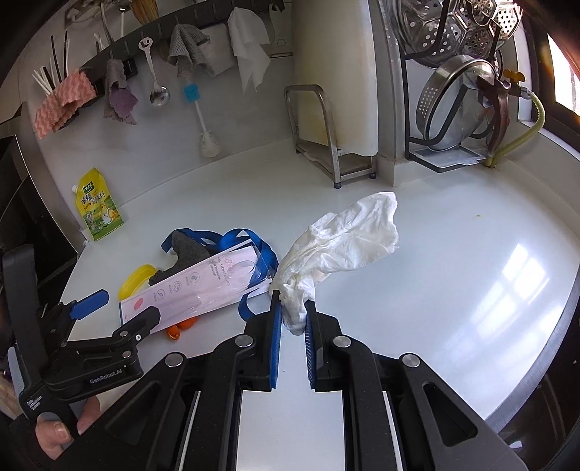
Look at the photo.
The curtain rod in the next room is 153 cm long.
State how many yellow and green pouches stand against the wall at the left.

There is one yellow and green pouch.

What's the z-distance of the spoon at pixel (159, 94) from the camera, in centimeters?

31

The surface at (235, 117) or the crumpled white tissue at pixel (347, 238), which one's closer?

crumpled white tissue at pixel (347, 238)

Which object lies further away from the lens, the surface at (263, 180) or the white counter at pixel (452, 290)?

surface at (263, 180)

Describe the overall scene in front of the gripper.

A gripper is holding a crumpled white tissue or cloth above a glossy kitchen counter. Packaging and a few small items lie on the counter, with a hand and a black device at the lower left. Utensils and cloths hang along the wall, and metal cookware stands at the upper right.

Between the surface at (346, 349) and the surface at (175, 74), which is nearer the lens?

surface at (346, 349)

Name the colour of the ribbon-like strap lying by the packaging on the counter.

Dark blue

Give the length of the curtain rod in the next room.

153 cm

